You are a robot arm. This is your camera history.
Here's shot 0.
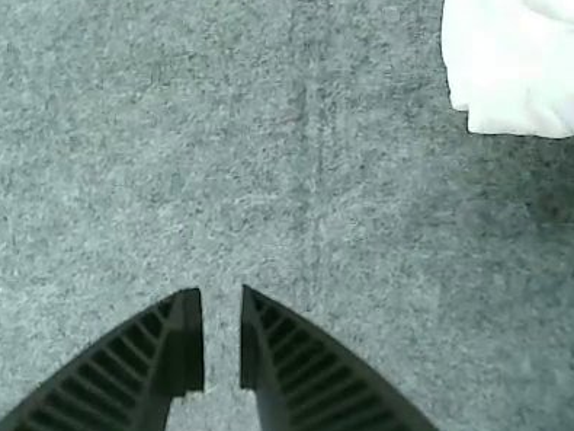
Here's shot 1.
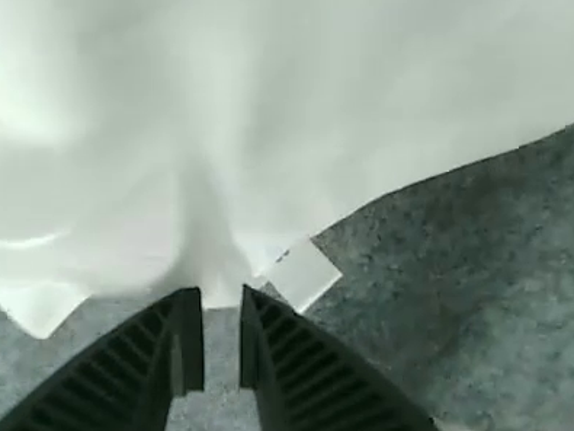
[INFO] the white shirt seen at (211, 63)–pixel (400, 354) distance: 0.124 m
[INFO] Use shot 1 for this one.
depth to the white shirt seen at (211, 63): 0.139 m
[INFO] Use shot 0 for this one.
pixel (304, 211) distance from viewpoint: 0.255 m
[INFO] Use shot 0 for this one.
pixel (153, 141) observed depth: 0.279 m
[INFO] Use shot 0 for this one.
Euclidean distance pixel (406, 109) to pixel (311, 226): 0.056 m
